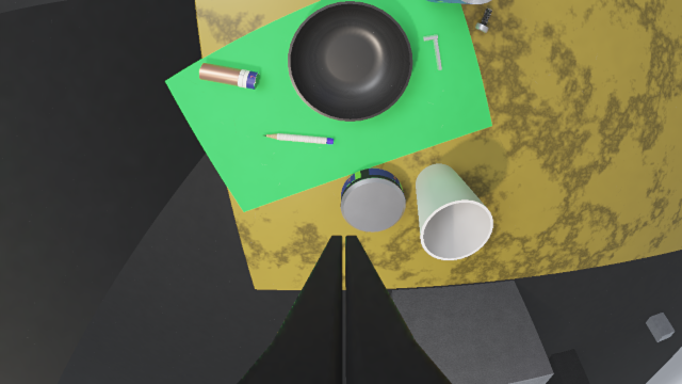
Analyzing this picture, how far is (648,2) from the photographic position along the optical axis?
28.9cm

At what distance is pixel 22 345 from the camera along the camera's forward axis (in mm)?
319

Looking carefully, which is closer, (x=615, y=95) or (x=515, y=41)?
(x=515, y=41)

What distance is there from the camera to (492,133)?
414 mm

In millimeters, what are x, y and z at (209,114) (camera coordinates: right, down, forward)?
(-169, -99, 405)

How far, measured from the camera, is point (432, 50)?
1.183 feet

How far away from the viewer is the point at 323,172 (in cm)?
44.8

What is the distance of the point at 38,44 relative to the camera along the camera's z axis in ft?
1.20

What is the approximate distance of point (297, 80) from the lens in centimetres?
35.7

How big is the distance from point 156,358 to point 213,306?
108.6 centimetres

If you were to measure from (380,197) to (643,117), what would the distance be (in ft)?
1.50

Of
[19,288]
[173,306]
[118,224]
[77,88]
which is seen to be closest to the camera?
[19,288]

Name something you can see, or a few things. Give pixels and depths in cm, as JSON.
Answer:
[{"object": "hex key", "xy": [436, 49], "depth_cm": 35.5}, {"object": "can", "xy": [372, 200], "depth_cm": 42.8}, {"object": "bolt", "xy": [484, 21], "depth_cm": 33.0}, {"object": "pen", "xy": [302, 138], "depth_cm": 41.4}, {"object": "battery", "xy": [229, 76], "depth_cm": 35.9}, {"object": "bowl", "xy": [350, 61], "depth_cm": 36.7}]

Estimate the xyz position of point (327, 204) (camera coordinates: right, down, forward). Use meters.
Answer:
(-0.019, 0.017, 0.476)

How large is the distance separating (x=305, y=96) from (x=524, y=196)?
35.4 cm

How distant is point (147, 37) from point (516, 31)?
0.82 metres

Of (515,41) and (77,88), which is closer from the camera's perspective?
(515,41)

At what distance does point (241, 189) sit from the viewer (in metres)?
0.46
